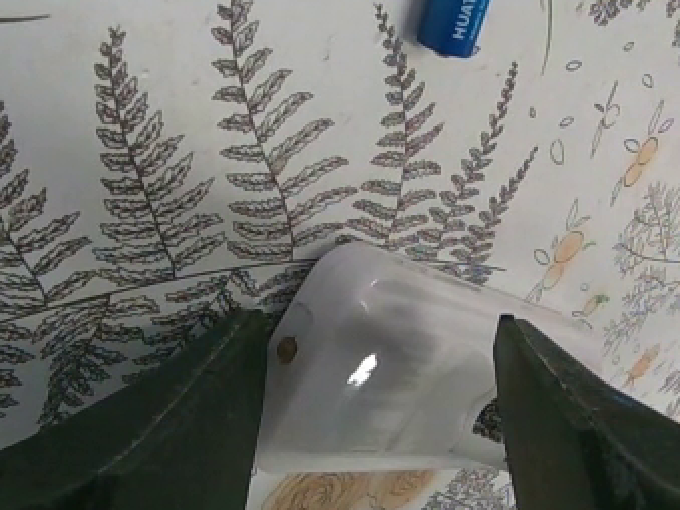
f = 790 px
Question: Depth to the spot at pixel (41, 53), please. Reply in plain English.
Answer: The distance from the camera to the spot at pixel (41, 53) is 9.9cm.

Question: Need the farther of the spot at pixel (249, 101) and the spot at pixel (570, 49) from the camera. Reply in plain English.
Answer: In this photo, of the spot at pixel (249, 101) and the spot at pixel (570, 49), the more distant one is the spot at pixel (570, 49).

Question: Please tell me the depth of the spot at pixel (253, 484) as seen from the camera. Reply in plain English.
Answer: The spot at pixel (253, 484) appears at a camera distance of 18.3cm.

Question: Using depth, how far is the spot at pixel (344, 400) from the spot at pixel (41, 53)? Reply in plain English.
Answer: A straight line from the spot at pixel (344, 400) to the spot at pixel (41, 53) would be 8.8cm long.

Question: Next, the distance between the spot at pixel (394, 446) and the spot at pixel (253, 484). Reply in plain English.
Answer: distance from the spot at pixel (394, 446) to the spot at pixel (253, 484) is roughly 3.4cm

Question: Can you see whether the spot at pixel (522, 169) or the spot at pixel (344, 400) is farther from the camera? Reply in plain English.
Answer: Comparing how far the spot at pixel (522, 169) and the spot at pixel (344, 400) are from the camera, the farther is the spot at pixel (522, 169).

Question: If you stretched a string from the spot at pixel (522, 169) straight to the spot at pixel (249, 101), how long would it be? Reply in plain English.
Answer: Measured in 3D, the distance from the spot at pixel (522, 169) to the spot at pixel (249, 101) is 8.4cm.

